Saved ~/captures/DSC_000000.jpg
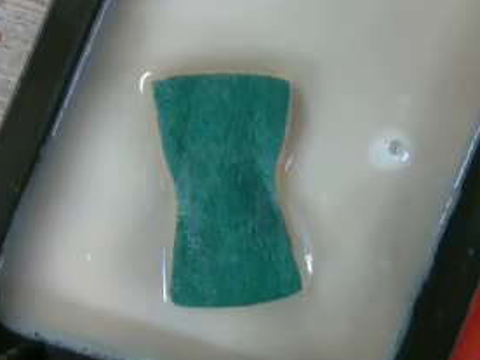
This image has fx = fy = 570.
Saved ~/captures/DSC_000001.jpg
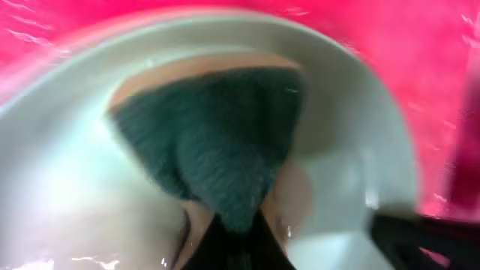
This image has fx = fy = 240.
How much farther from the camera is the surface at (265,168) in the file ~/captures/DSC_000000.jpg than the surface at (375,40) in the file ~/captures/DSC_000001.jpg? 11.6 centimetres
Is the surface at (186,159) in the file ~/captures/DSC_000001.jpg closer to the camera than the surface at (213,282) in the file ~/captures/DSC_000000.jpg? yes
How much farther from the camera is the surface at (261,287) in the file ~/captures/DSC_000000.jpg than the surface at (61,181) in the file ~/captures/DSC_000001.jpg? 15.1 centimetres
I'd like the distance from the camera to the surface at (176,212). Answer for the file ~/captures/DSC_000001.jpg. 10.2 centimetres
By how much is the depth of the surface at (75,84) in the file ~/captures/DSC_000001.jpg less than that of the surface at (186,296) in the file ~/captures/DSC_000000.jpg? 15.6 centimetres
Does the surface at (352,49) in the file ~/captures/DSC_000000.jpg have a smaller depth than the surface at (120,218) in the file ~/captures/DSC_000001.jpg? no
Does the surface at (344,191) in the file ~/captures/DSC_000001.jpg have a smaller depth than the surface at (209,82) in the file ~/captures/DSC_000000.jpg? yes
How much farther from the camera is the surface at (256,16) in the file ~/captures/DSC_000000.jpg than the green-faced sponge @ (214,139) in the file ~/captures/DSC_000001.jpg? 14.3 centimetres
